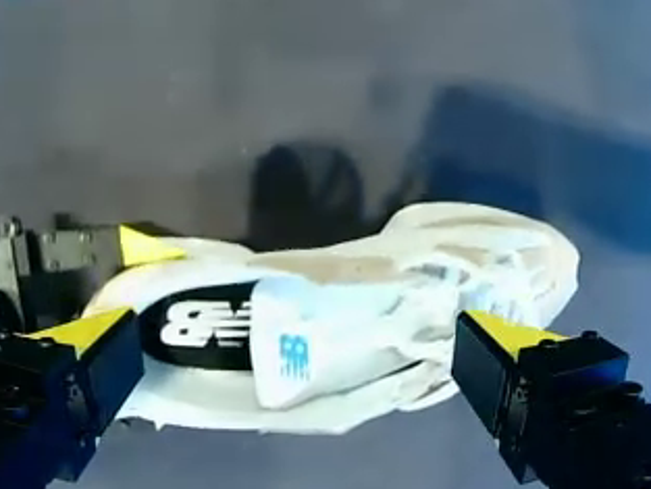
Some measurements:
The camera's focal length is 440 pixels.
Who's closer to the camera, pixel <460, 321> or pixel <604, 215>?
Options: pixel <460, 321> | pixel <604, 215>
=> pixel <460, 321>
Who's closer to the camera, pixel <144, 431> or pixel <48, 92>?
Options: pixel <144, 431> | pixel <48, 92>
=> pixel <48, 92>
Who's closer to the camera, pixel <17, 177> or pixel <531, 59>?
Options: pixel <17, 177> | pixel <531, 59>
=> pixel <17, 177>
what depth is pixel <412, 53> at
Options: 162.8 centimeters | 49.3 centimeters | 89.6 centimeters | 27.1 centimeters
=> 27.1 centimeters
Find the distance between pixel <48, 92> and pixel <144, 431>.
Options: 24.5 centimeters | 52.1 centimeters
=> 24.5 centimeters
